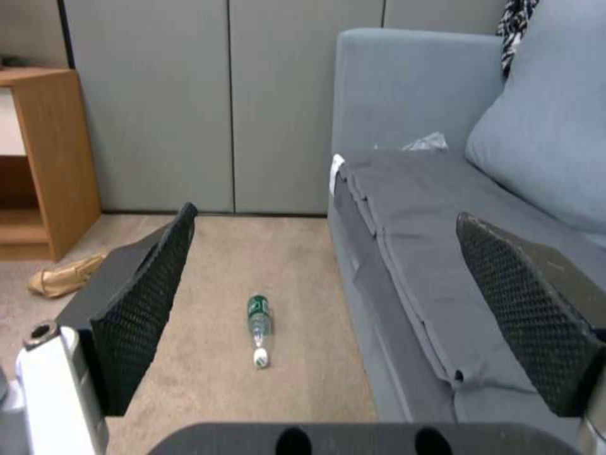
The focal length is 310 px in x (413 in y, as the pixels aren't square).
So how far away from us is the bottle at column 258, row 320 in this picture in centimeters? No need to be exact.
The depth is 75 centimeters.
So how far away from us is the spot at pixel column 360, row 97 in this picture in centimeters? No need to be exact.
The depth is 102 centimeters.
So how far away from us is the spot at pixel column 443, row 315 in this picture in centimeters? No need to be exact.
The depth is 36 centimeters.
